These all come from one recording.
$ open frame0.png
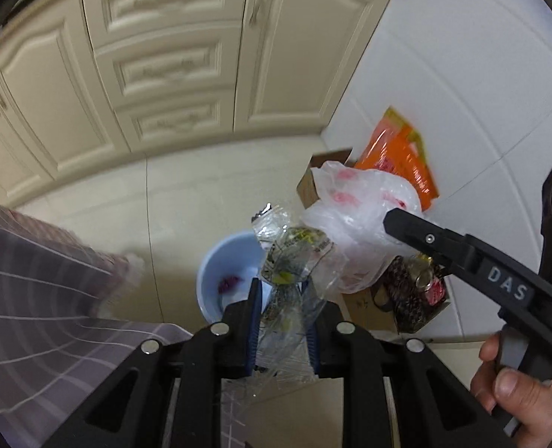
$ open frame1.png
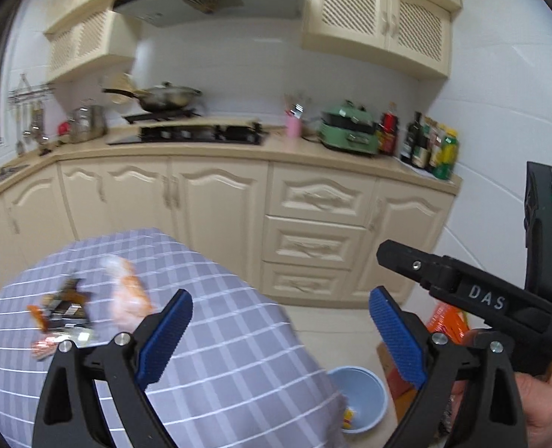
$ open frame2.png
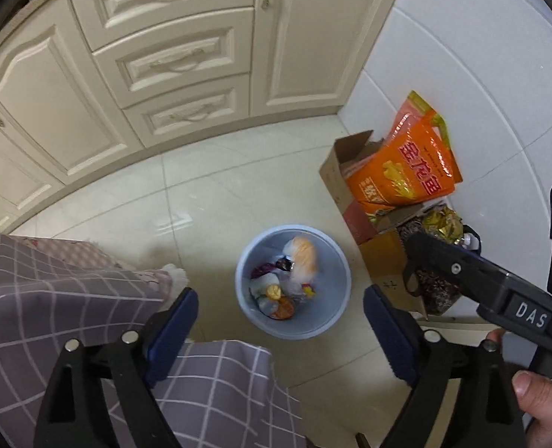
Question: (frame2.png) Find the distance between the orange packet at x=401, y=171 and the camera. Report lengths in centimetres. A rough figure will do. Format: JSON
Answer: {"result_cm": 57}

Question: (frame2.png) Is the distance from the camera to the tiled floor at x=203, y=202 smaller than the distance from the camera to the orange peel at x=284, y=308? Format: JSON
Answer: {"result": false}

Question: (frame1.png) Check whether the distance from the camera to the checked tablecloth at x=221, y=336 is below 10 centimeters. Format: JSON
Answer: {"result": false}

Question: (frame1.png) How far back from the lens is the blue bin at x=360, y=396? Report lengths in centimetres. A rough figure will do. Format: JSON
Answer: {"result_cm": 63}

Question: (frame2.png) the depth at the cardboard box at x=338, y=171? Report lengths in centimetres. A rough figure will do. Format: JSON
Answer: {"result_cm": 66}

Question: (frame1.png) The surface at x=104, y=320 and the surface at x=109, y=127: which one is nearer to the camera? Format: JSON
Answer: {"result": "surface at x=104, y=320"}

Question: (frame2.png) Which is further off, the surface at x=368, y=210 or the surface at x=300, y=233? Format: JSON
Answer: {"result": "surface at x=368, y=210"}

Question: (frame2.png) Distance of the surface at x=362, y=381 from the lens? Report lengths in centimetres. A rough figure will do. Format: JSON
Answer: {"result_cm": 65}

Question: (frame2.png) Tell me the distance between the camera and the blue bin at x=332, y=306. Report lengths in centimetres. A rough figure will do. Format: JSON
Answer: {"result_cm": 51}

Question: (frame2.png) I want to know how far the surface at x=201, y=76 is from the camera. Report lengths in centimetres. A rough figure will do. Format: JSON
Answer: {"result_cm": 53}

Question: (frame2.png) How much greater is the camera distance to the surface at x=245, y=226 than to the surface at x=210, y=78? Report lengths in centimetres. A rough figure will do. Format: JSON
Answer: {"result_cm": 21}

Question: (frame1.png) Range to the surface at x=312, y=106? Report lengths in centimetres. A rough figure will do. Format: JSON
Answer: {"result_cm": 118}

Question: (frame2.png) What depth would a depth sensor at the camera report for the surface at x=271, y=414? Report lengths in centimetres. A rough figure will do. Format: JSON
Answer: {"result_cm": 20}

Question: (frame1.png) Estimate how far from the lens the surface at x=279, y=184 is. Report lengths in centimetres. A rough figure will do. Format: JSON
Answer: {"result_cm": 84}

